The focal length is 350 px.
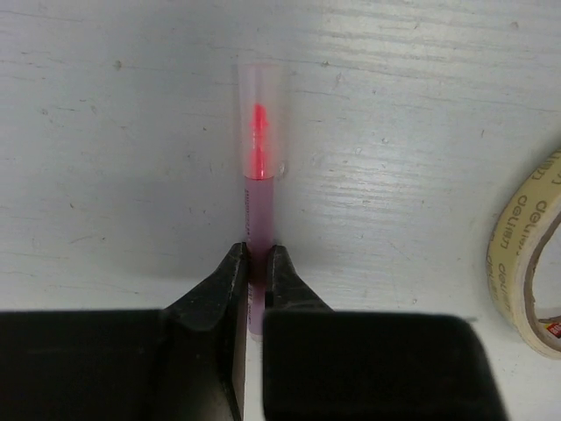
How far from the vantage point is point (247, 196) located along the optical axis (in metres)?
0.14

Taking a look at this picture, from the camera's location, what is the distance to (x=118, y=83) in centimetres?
12.2

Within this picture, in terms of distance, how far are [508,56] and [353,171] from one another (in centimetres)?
6.5

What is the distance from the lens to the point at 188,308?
7.9 cm

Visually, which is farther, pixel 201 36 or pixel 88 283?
pixel 88 283

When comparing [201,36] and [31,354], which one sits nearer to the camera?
[31,354]

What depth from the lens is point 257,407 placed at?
7.61 inches

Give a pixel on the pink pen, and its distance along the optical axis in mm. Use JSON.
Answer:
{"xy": [260, 189], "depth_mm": 135}

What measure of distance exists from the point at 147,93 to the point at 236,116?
0.107 ft

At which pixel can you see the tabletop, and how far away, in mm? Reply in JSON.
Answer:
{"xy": [105, 132], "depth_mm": 129}

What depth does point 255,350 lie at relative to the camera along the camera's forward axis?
17.4 cm

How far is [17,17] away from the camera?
114 mm

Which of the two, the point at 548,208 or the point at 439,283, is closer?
the point at 548,208

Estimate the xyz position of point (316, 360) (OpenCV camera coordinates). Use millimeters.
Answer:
(4, 14, 32)

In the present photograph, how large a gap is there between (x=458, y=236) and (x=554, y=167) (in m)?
0.04

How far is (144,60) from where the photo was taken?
119 millimetres

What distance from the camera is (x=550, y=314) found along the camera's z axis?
0.542 feet

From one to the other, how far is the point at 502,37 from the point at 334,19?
0.06 m

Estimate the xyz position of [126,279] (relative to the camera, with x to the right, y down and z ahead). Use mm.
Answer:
(-68, 30, 157)
